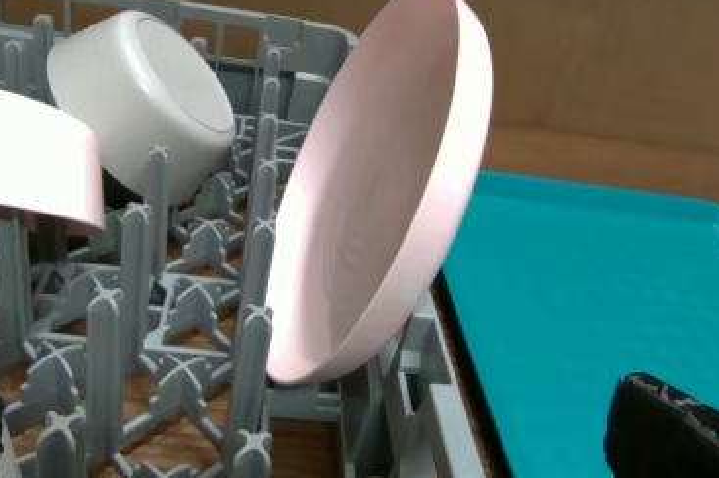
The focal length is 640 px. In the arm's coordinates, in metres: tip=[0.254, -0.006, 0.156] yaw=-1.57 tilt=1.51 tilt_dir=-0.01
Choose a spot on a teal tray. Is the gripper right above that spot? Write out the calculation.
Teal tray: at (612, 283)
Where the gripper would land: below the image
Gap right in the image ≈ 0.242 m
Gap up in the image ≈ 0.275 m
Image right, in the arm's axes = (cos(yaw), sin(yaw)) = (cos(-1.57), sin(-1.57)) = (0.001, -1.000)
Image up, in the arm's axes = (-sin(yaw), cos(yaw)) = (1.000, 0.001)
Move = gap right × image right + gap up × image up = 0.242 × (0.001, -1.000) + 0.275 × (1.000, 0.001) = (0.275, -0.242) m
Goal = tip + move = (0.254, -0.006) + (0.275, -0.242) = (0.529, -0.248) m
Distance to move = √(0.275² + (-0.242)²) = 0.366 m
Lined up (within 0.02 m)? 0.366 ≥ 0.02, so no
